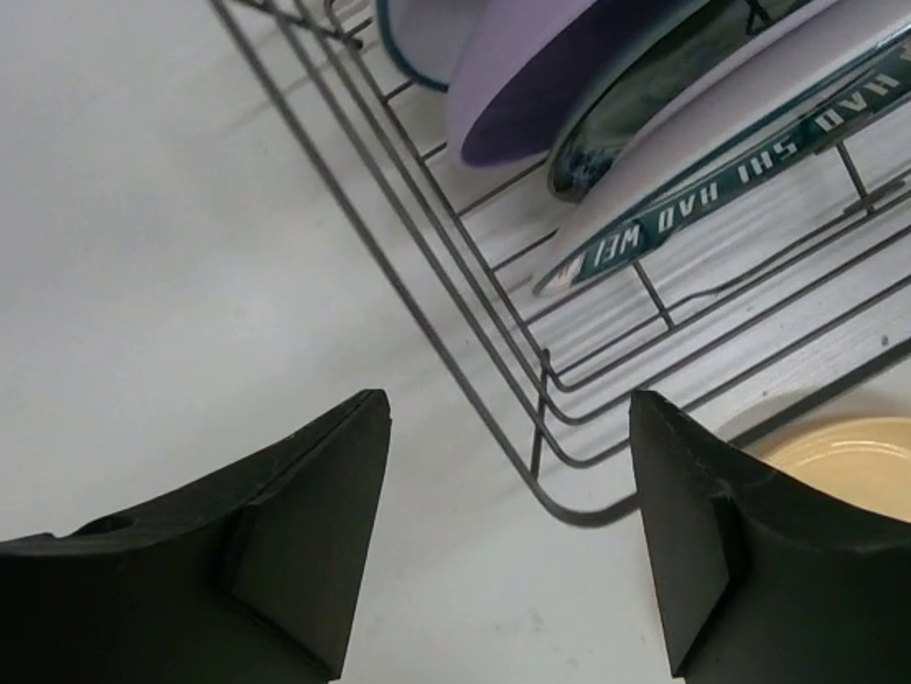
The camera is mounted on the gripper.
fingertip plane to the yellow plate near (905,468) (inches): 3.3
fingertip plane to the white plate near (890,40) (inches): 1.3
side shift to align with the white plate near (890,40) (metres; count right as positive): +0.072
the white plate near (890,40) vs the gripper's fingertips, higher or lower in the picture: higher
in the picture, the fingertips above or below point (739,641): above
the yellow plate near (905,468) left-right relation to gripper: right
